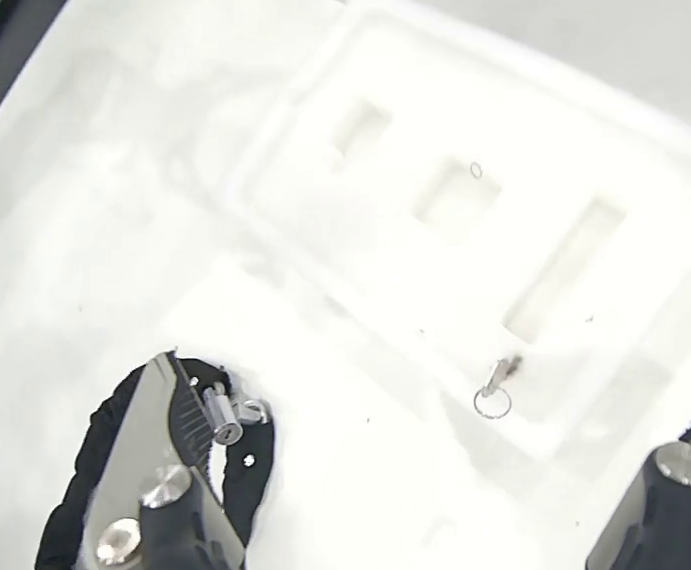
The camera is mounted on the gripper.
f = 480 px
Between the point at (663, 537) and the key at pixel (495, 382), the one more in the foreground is the point at (663, 537).
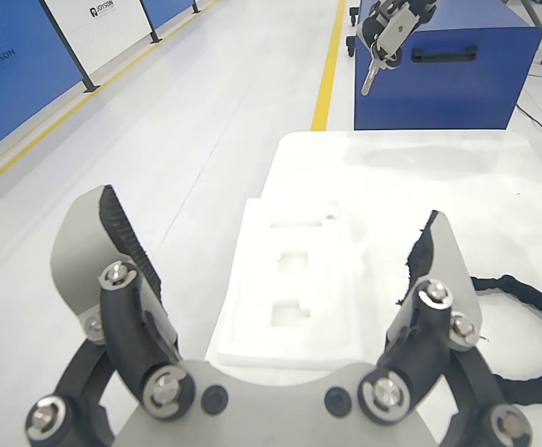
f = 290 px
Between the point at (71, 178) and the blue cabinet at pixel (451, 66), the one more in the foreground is the blue cabinet at pixel (451, 66).
